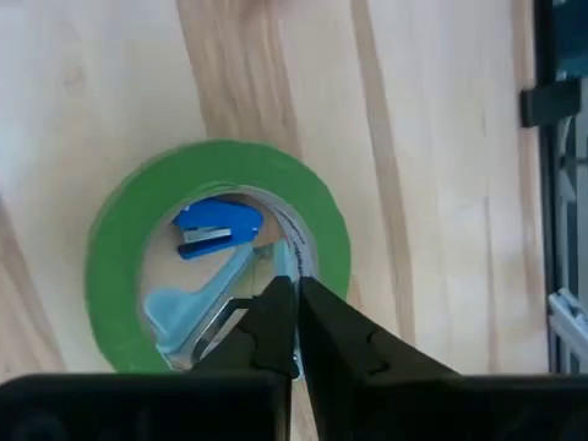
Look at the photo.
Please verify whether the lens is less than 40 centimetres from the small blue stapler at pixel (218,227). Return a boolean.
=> true
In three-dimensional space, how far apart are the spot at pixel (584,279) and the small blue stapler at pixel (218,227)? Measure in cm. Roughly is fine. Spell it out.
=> thirty-two centimetres
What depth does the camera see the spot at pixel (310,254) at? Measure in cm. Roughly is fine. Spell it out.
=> nineteen centimetres
